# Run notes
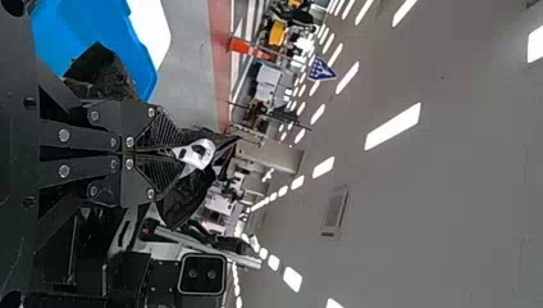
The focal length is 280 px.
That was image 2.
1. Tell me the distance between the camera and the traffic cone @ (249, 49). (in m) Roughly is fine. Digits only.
4.9
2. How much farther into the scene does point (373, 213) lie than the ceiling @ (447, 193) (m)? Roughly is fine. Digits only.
1.0
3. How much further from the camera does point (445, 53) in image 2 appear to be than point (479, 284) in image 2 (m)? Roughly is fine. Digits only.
1.2
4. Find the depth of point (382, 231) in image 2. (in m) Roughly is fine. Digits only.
3.1
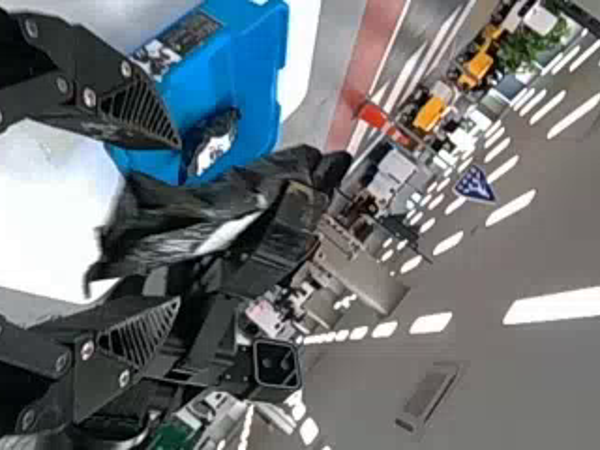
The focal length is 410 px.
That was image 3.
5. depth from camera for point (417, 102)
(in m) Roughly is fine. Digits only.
8.4
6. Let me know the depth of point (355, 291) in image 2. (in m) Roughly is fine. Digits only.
3.2
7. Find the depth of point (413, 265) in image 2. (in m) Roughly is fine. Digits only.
2.5
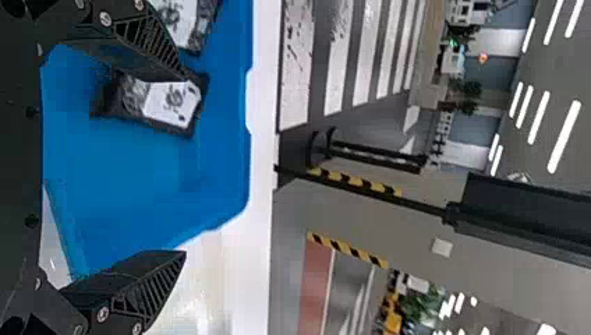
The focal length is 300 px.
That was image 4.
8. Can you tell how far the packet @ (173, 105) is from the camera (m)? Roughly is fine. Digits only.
0.3
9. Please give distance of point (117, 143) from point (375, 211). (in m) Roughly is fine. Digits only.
2.4
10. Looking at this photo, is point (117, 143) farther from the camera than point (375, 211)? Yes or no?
no
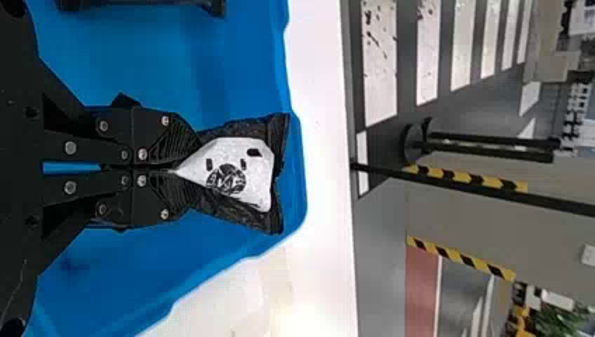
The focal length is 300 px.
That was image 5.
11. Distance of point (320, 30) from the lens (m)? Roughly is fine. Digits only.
0.4
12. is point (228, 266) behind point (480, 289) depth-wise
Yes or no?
no
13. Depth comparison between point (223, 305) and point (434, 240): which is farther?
point (434, 240)
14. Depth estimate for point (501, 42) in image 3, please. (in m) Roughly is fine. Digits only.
9.5
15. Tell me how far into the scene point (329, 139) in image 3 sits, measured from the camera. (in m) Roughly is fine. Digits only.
5.0
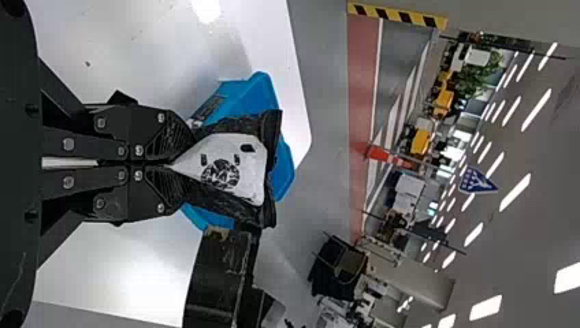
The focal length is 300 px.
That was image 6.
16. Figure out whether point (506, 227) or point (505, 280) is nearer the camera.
point (505, 280)
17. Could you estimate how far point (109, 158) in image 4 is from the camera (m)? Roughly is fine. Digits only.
0.3
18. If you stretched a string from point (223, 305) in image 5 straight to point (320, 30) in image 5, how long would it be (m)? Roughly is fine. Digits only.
0.4
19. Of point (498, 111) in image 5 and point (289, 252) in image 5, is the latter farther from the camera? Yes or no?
no
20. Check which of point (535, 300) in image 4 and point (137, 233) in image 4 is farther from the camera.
point (535, 300) in image 4
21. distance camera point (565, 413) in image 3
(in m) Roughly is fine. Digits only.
2.5
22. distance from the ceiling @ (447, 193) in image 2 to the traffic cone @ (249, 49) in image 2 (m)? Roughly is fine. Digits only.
3.9
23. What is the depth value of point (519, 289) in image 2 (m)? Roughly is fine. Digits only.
1.6
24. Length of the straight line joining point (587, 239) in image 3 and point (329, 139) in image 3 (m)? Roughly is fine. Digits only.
2.9
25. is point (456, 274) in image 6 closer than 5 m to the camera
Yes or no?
no
